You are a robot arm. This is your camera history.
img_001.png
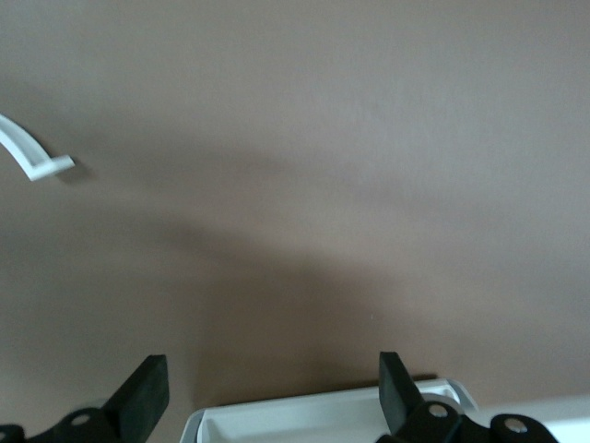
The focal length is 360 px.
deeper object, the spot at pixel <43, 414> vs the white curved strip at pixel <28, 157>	The spot at pixel <43, 414>.
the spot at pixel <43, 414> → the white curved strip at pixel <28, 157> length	26 centimeters.
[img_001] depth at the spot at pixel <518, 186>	33 centimeters.
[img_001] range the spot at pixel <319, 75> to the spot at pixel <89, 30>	18 centimeters.
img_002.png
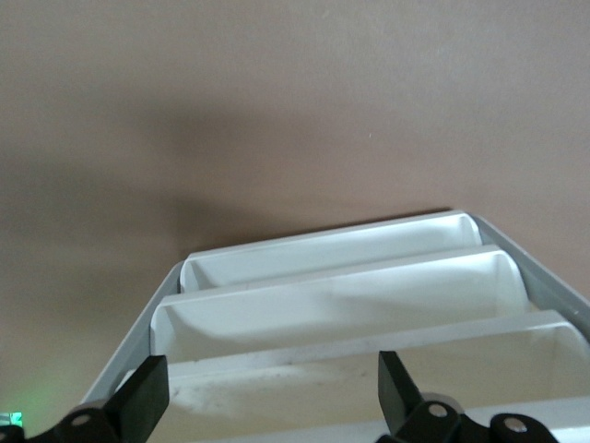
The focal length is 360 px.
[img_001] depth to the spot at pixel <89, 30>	28 centimeters.
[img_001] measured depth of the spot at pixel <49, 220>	31 centimeters.
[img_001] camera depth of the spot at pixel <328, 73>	30 centimeters.
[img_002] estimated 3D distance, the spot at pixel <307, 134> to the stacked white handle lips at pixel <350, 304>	14 centimeters.
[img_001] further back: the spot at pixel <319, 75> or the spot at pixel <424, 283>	The spot at pixel <424, 283>.
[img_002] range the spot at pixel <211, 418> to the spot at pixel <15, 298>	29 centimeters.
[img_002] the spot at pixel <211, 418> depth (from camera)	21 centimeters.
